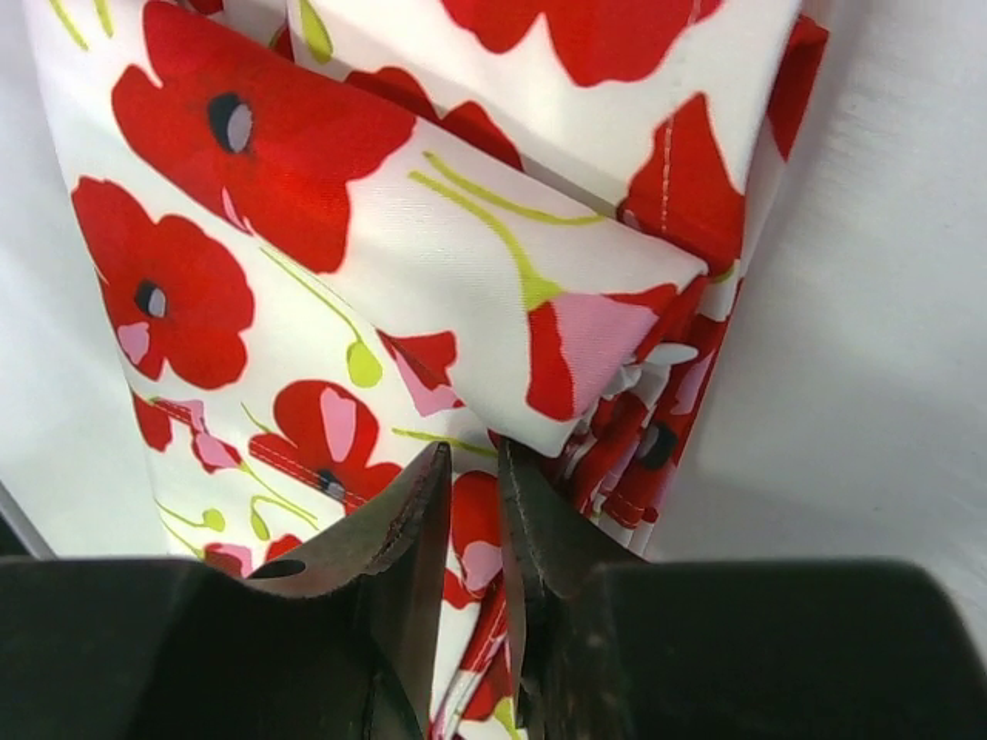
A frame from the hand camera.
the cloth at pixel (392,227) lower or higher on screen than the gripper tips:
higher
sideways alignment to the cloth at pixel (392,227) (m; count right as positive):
-0.013
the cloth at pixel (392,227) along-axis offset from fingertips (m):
0.005
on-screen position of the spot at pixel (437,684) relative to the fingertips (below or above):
below
